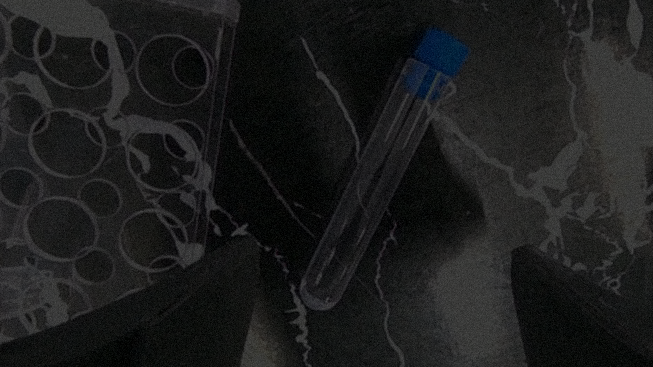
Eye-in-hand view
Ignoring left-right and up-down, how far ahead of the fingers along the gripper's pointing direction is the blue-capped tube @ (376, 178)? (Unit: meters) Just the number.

0.022

